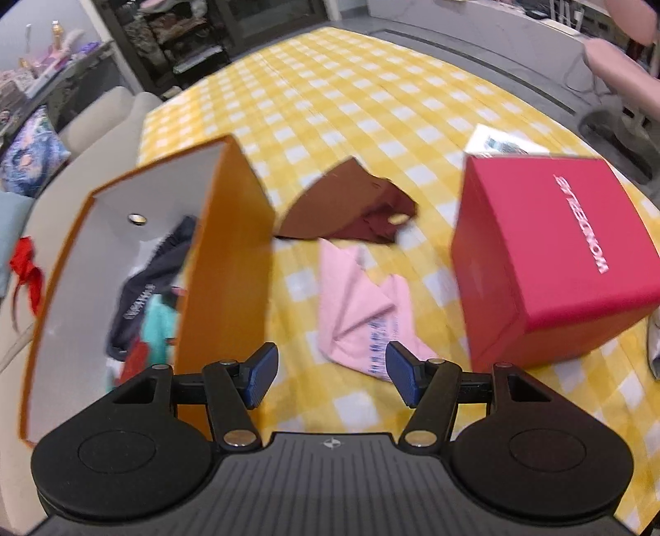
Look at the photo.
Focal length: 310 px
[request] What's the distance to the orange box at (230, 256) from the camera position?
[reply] 22.3 centimeters
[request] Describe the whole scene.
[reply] A table covered in a yellow and white checked cloth stands in a room, with a light sofa on the left and a pink chair at the upper right. On the table are an open orange box with a white interior holding some cloth items, a brown and a pink piece of fabric, and a closed red box with white lettering. A black gripper reaches in from the bottom of the view.
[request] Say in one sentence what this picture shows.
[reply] A black two-fingered gripper is held over a table with a yellow and white checked cloth, where a pink and a brown piece of fabric lie between an open box and a closed one.
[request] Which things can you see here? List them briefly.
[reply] There is an open orange box with cloth items inside, a closed red box, a brown folded cloth, a pink folded cloth, a checked tablecloth, a sofa with cushions, a pink chair and a black gripper.
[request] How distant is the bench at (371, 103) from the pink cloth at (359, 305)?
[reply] 33.1 centimeters
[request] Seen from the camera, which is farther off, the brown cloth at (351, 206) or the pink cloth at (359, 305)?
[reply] the brown cloth
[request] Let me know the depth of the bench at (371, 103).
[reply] 41.7 centimeters
